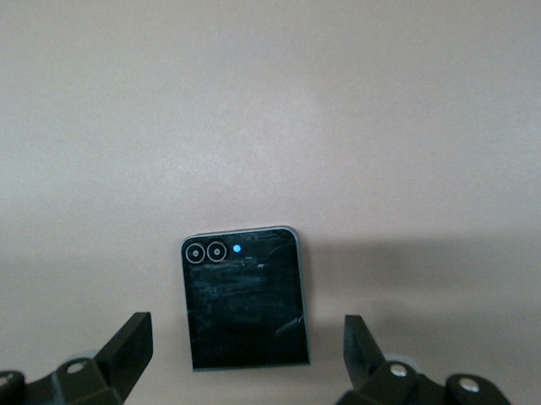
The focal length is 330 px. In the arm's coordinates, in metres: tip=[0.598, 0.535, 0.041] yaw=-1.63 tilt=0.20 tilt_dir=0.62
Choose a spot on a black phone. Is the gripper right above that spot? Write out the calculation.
Black phone: pixel (244, 299)
Going straight down, the gripper lands at: (261, 305)
Error right in the picture ≈ -0.010 m
Error up in the picture ≈ 0.003 m
Picture right, in the arm's axes = (cos(yaw), sin(yaw)) = (cos(-1.63), sin(-1.63)) = (-0.059, -0.998)
Picture up, in the arm's axes = (-sin(yaw), cos(yaw)) = (0.998, -0.059)
Move = error right × picture right + error up × picture up = -0.010 × (-0.059, -0.998) + 0.003 × (0.998, -0.059) = (0.004, 0.010) m
Target = tip + move = (0.598, 0.535) + (0.004, 0.010) = (0.602, 0.545) m
Length of the move = √(0.004² + 0.010²) = 0.011 m
Lined up (within 0.02 m)? 0.011 < 0.02, so yes
